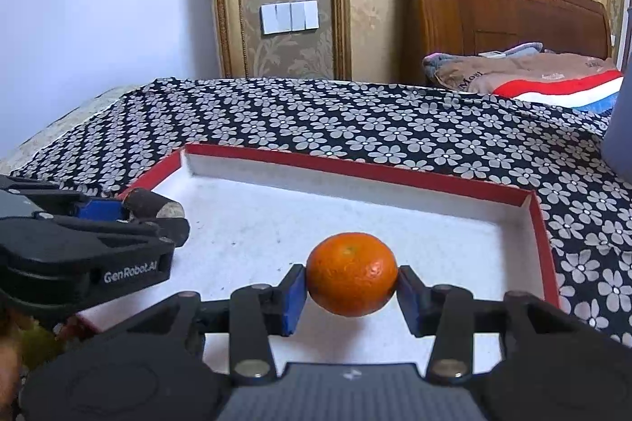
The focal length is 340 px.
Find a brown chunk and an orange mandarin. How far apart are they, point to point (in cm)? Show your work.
Brown chunk: at (154, 204), depth ≈ 18.1 cm
Orange mandarin: at (353, 274), depth ≈ 13.0 cm
Offset in the image plane ≈ 12.3 cm
Depth offset = 18.1 - 13.0 = 5.1 cm
Straight-line distance = √(offset in the image plane² + depth offset²) = √(12.3² + 5.1²) = 13.3 cm
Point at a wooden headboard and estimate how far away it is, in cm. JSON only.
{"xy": [497, 12], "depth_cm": 116.8}
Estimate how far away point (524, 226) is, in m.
0.228
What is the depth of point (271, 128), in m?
0.427
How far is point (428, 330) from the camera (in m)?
0.096
